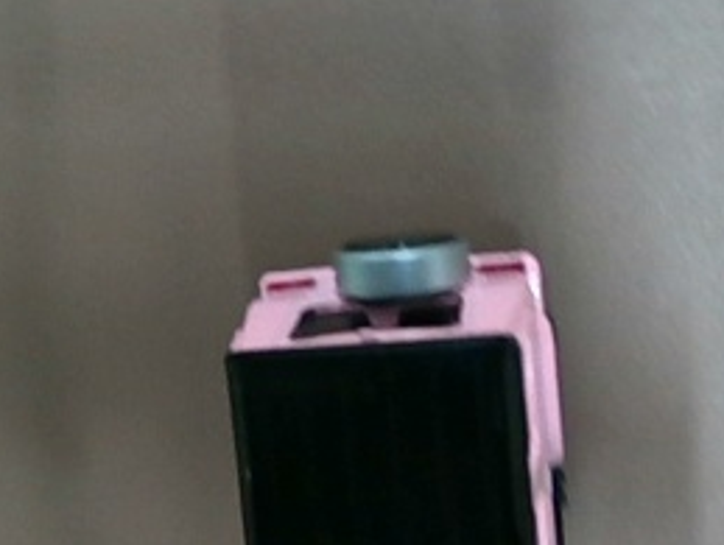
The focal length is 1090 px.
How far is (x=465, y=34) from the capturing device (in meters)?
0.186

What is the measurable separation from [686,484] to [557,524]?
0.025 m

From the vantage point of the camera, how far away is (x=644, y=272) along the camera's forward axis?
0.617 ft

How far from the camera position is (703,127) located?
18.2 centimetres

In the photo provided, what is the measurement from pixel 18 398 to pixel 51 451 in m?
0.012

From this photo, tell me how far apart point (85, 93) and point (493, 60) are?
0.075m

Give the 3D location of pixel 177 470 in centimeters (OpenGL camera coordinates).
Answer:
(-3.5, -3.8, -20.9)

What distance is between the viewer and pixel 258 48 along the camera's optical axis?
0.192 metres

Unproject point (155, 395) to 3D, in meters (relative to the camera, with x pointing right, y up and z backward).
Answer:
(-0.039, -0.023, -0.207)

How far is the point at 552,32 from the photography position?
0.183 metres

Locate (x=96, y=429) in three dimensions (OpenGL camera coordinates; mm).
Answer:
(-51, -30, -210)

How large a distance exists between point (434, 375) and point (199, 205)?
0.072 metres

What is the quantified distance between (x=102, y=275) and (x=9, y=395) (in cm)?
3.1

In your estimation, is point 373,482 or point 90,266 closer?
point 373,482

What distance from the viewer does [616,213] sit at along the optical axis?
7.36 inches

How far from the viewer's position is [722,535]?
0.636ft

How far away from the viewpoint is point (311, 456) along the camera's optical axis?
15.0cm

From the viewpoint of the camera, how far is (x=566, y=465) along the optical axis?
0.644 ft
